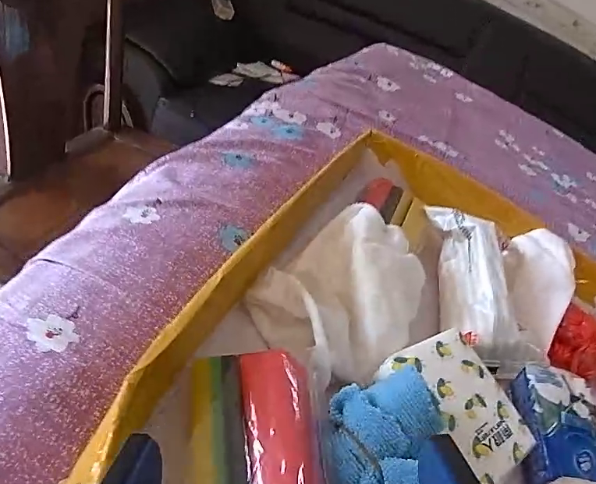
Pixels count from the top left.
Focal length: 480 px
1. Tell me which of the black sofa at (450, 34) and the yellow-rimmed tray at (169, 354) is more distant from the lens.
black sofa
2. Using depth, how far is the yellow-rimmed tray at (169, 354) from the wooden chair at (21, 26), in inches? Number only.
25.1
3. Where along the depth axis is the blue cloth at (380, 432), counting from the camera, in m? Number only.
0.157
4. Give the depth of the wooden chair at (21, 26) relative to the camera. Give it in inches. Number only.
22.0
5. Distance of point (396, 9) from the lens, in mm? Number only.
1449
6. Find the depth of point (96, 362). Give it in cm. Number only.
18.0
